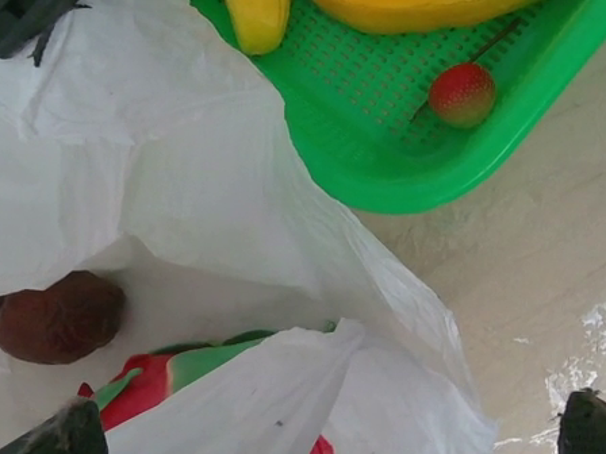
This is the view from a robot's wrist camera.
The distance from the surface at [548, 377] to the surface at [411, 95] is 19 cm.
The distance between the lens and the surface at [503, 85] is 32 cm.
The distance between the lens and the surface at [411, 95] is 34 cm.
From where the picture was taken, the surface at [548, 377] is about 31 cm away.
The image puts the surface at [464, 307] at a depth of 33 cm.
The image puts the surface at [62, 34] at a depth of 14 cm.
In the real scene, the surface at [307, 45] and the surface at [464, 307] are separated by 21 cm, point to point.
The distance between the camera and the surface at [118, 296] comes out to 39 cm.
